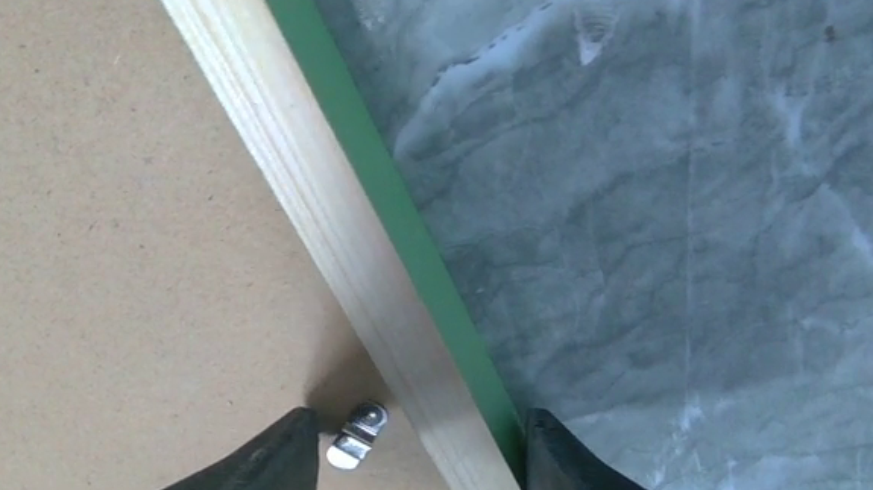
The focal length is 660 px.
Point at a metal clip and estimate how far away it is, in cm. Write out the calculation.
Position in the image: (368, 417)
Edge pixels: (338, 467), (377, 404)
Span in pixels = sqrt((377 - 338)^2 + (467 - 404)^2) = 74 px
Physical span ≈ 1.8 cm
Depth = focal length * physical span / span in pixels = 660 * 1.8 / 74 = 16.1 cm
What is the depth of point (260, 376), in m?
0.15
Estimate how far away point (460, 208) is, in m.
0.13
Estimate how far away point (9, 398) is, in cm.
16.0
